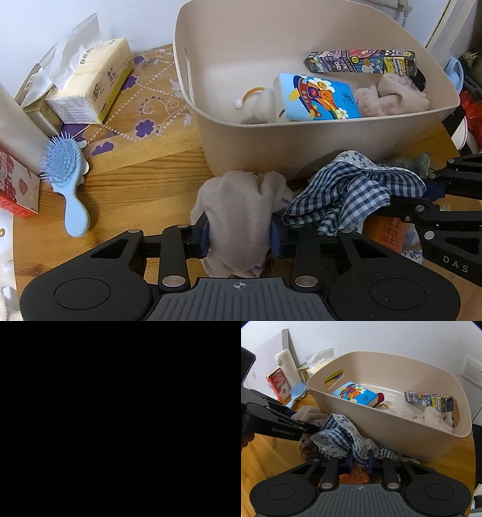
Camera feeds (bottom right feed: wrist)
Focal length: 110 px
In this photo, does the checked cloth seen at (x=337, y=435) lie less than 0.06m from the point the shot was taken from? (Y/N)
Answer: N
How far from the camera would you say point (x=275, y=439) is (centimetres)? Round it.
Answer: 26cm
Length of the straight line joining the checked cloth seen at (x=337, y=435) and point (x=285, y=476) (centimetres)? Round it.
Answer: 8cm
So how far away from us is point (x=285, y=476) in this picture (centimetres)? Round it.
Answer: 6cm
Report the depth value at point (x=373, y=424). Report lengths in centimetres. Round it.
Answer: 15cm
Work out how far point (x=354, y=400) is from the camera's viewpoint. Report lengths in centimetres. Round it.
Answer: 17cm
